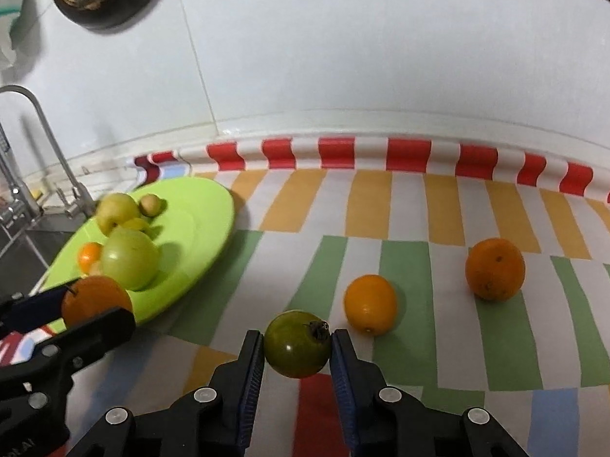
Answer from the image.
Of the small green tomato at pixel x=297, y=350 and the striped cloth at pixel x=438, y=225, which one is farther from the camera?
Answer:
I'd go with the striped cloth.
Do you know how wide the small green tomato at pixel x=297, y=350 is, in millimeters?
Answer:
Somewhere near 26 mm.
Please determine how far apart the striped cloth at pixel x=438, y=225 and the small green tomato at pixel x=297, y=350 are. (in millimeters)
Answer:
approx 181 mm
